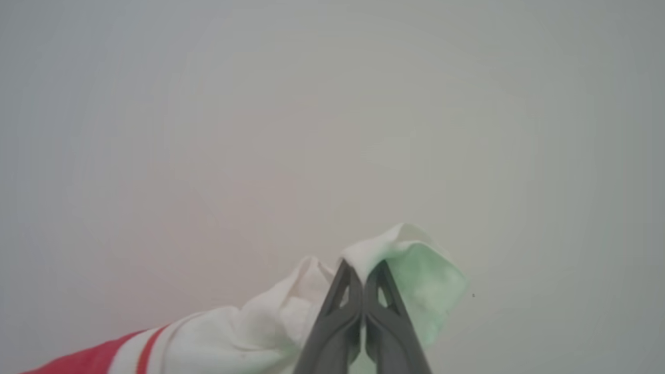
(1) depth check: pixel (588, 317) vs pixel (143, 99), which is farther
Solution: Pixel (143, 99).
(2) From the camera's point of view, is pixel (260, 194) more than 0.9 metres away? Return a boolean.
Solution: False
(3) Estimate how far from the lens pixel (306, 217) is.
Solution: 0.357 metres.
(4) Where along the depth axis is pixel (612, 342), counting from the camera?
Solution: 0.274 metres.
